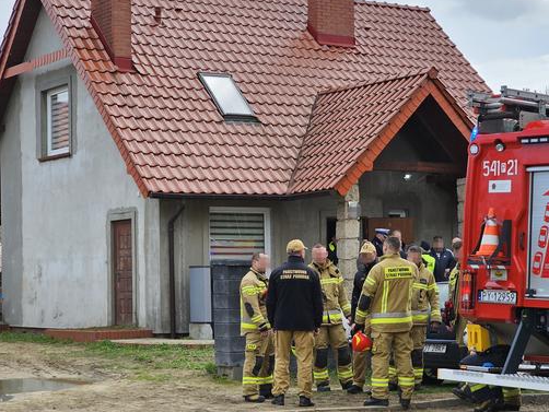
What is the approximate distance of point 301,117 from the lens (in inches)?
992

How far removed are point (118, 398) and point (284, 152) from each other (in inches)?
376

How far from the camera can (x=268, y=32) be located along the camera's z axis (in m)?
27.3

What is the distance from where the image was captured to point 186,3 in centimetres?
2694

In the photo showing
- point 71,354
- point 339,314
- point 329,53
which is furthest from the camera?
point 329,53

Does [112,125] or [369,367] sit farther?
[112,125]

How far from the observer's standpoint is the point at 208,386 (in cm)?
1634

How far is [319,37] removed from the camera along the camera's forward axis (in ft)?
91.7

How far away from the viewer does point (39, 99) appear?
87.2 feet

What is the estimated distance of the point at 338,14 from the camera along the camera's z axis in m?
28.4

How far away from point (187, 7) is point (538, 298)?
15186 mm

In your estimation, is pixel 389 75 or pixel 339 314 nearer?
pixel 339 314

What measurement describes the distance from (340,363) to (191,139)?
27.3 feet

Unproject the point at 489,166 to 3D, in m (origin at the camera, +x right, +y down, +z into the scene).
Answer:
(2.21, -0.41, 13.79)

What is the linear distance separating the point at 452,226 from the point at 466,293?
1203 cm

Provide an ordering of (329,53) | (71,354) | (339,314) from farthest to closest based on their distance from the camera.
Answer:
(329,53) → (71,354) → (339,314)

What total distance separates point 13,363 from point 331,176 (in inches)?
234

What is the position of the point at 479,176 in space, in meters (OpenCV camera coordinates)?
(2.12, -0.31, 13.86)

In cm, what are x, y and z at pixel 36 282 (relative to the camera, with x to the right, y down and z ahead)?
(-468, 151, 2661)

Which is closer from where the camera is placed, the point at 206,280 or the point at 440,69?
the point at 206,280

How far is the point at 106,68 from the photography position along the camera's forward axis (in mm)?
23718

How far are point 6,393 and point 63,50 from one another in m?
10.3

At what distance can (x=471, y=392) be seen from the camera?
14.1 metres
